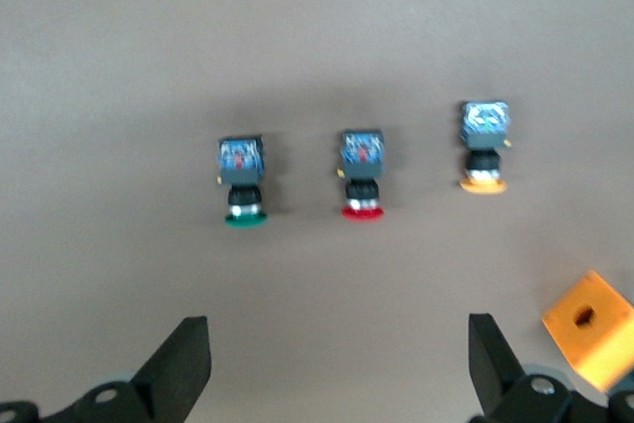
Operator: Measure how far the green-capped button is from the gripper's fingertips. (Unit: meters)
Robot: 0.251 metres
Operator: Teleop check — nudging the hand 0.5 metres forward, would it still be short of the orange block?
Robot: no
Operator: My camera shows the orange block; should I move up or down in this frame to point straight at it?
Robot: down
